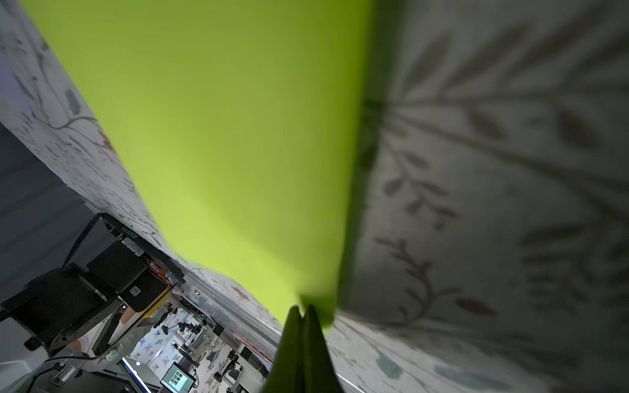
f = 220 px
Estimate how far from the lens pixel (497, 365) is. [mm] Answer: 56 millimetres
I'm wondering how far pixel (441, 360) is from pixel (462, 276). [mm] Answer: 45 millimetres
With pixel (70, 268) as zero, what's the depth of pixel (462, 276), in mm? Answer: -266 millimetres
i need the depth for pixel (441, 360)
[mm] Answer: 70 millimetres
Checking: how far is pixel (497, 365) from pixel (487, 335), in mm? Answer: 14 millimetres
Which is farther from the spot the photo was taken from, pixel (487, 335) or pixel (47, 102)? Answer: Pixel (47, 102)
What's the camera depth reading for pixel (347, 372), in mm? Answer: 155 millimetres
